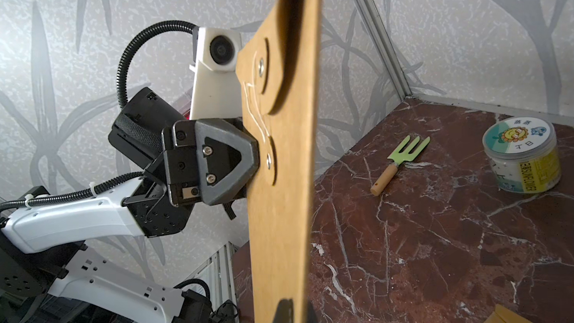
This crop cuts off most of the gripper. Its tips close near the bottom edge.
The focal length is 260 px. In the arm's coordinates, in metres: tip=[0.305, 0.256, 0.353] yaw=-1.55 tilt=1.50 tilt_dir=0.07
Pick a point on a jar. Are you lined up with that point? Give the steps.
Jar: at (519, 155)
Going straight down, the gripper lands: below the picture
Offset right in the picture ≈ 0.217 m
Offset up in the picture ≈ 0.273 m
Picture right, in the arm's axes = (cos(yaw), sin(yaw)) = (cos(-1.55), sin(-1.55)) = (0.021, -1.000)
Picture up, in the arm's axes = (-sin(yaw), cos(yaw)) = (1.000, 0.021)
Move = offset right × picture right + offset up × picture up = 0.217 × (0.021, -1.000) + 0.273 × (1.000, 0.021) = (0.278, -0.211) m
Goal = tip + move = (0.305, 0.256) + (0.278, -0.211) = (0.583, 0.045) m
Length of the move = √(0.278² + (-0.211)²) = 0.349 m
Lined up (within 0.02 m)? 0.349 ≥ 0.02, so no
